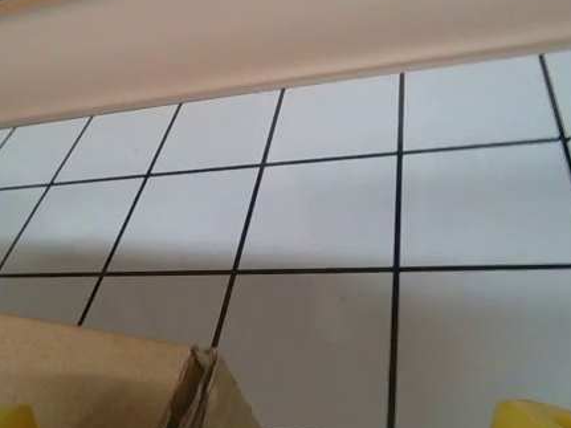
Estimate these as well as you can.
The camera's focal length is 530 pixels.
1. What's farther from the viewpoint: the surface at x=282, y=43 or the surface at x=464, y=167?
surface at x=282, y=43
2. What's farther from the viewpoint: the surface at x=290, y=280 or the surface at x=16, y=365?
surface at x=290, y=280
3. What's farther from the viewpoint: the surface at x=399, y=102 or the surface at x=235, y=427?
surface at x=399, y=102
4. What's the depth to the surface at x=398, y=289, in mm? Digits only.
292
5. distance from the surface at x=399, y=102 to the surface at x=235, y=427, in mm? Digits only.
333
